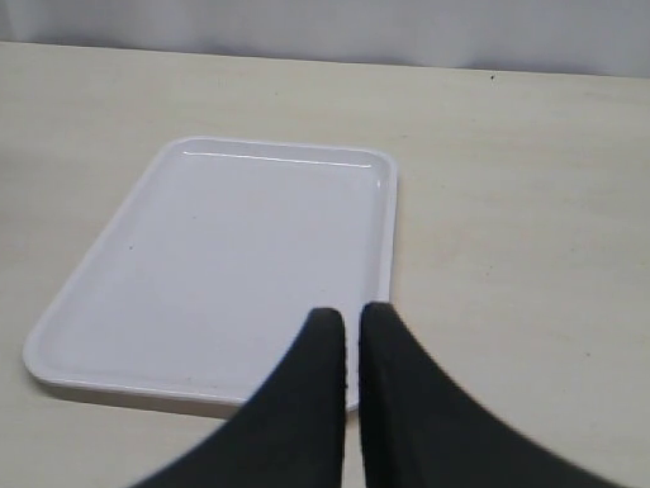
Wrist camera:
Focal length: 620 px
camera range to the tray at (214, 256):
42.8 cm
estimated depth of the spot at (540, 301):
39.9 cm
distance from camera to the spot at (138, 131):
57.0 cm
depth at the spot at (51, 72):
67.1 cm
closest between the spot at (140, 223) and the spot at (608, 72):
the spot at (140, 223)
